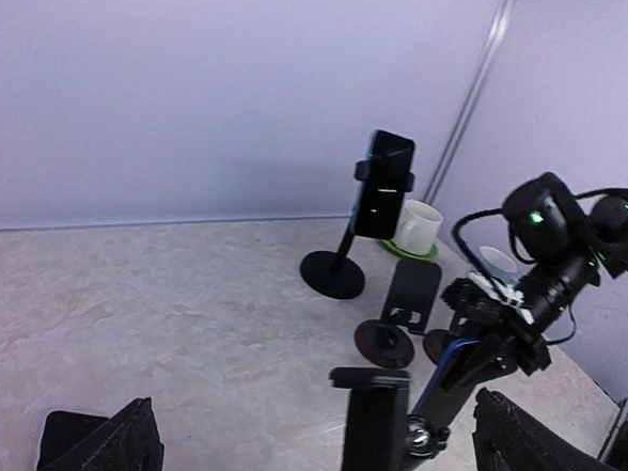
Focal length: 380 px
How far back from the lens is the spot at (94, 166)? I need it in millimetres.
about 521 mm
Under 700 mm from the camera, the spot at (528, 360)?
yes
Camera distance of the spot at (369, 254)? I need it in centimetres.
about 74.2 cm
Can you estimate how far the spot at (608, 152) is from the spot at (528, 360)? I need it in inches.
about 23.1 in
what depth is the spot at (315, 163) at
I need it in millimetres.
about 755 mm
